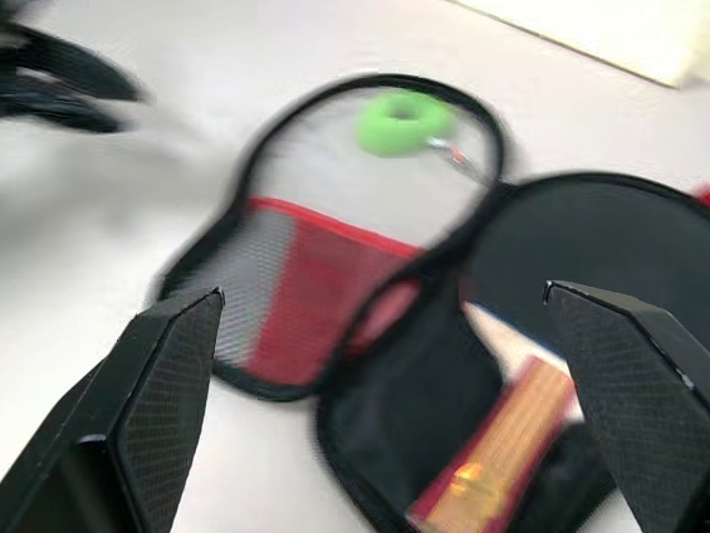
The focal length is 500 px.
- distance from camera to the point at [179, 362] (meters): 0.078
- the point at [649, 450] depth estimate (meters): 0.075
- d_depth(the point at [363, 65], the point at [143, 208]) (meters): 0.090
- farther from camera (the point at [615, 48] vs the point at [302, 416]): point at [615, 48]
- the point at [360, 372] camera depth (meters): 0.248
